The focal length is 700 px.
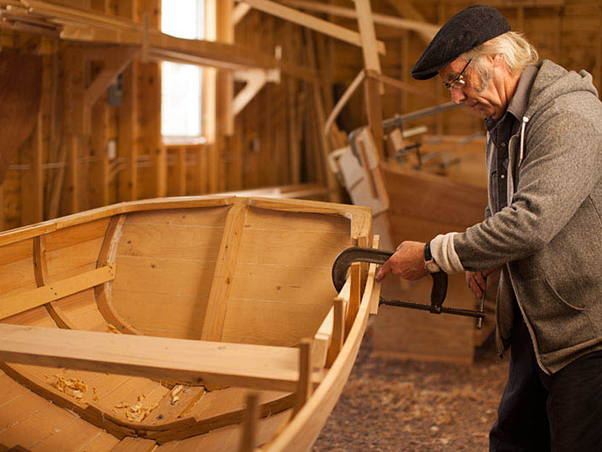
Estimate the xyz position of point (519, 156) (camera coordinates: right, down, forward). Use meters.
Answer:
(0.58, -0.18, 1.87)

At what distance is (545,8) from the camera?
8334 mm

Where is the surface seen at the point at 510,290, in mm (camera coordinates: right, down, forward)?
(609, 189, 2046)

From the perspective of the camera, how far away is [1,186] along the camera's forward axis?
380 centimetres

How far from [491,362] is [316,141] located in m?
3.98

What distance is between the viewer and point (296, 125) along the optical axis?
8.36m

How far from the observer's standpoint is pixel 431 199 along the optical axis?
446cm

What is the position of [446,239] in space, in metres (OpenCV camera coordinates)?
(0.39, 0.04, 1.87)

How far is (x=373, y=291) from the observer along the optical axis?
245 centimetres

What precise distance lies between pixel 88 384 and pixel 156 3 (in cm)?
336

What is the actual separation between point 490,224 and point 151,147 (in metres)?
3.94

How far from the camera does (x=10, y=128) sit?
3.74 m

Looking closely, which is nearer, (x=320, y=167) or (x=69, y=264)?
(x=69, y=264)

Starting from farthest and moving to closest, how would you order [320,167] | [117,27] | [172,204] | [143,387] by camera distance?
[320,167]
[117,27]
[172,204]
[143,387]

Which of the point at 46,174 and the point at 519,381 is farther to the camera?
the point at 46,174

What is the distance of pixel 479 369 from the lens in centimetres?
486

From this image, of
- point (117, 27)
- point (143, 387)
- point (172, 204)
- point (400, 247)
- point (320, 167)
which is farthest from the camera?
point (320, 167)

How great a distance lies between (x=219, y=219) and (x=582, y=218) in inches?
73.4

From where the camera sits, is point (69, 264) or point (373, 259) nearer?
point (373, 259)

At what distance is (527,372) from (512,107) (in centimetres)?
79

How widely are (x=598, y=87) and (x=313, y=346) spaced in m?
7.30

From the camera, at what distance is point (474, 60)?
190 centimetres

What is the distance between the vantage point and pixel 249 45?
7195mm
